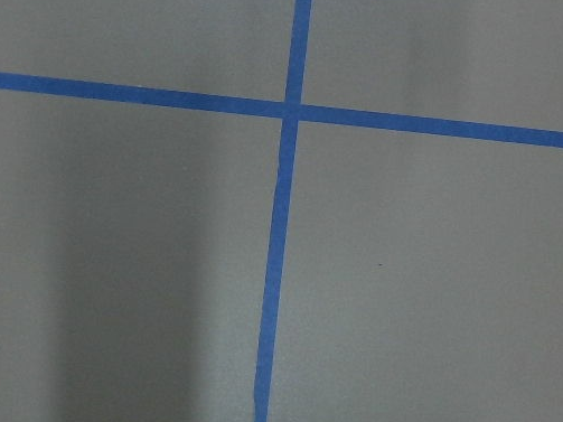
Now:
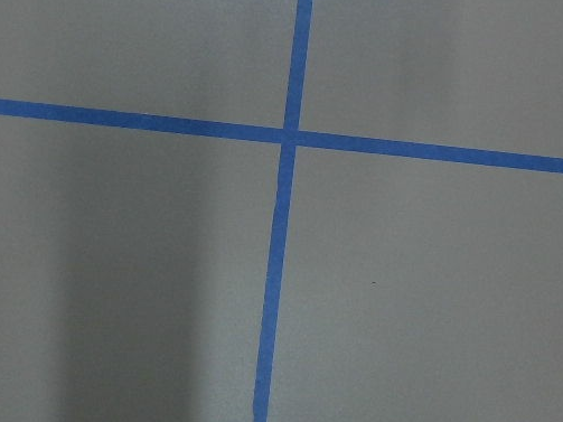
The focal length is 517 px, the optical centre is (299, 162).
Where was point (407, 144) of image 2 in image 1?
[416, 119]
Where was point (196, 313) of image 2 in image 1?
[194, 296]
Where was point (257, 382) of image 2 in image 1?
[258, 368]
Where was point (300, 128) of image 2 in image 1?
[302, 101]
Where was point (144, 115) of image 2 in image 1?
[139, 89]
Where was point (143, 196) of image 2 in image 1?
[138, 173]
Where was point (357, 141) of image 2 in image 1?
[363, 116]
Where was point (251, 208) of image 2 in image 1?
[251, 186]
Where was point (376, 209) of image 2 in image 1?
[383, 188]
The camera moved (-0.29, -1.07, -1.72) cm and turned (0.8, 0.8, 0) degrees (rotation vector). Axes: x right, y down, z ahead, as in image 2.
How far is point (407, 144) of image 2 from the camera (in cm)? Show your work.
Match in image 1: (416, 119)
Lens distortion: small
With the camera's turn undone = (416, 119) rotated by (-0.8, -0.8, 0) degrees = (408, 126)
Disparity in y = 126 - 144 = -18 px
Pixels from centre = 126 - 162 = -36 px
Depth = (focal length * move down - pixels from centre * move ahead) / disparity = (517 * (-1.07) - (-36) * (-1.72)) / (-18) = (-553.19 - 61.92) / (-18) = -615.11 / (-18) = 34.2 cm
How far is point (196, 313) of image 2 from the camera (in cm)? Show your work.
Match in image 1: (194, 296)
Lens distortion: small
With the camera's turn undone = (194, 296) rotated by (-0.8, -0.8, 0) degrees = (186, 304)
Disparity in x = 186 - 196 = -10 px
Pixels from centre = 186 - 299 = -113 px
Depth = (focal length * move right - pixels from centre * move ahead) / disparity = (517 * (-0.29) - (-113) * (-1.72)) / (-10) = (-149.93 - 194.36) / (-10) = -344.29 / (-10) = 34.4 cm
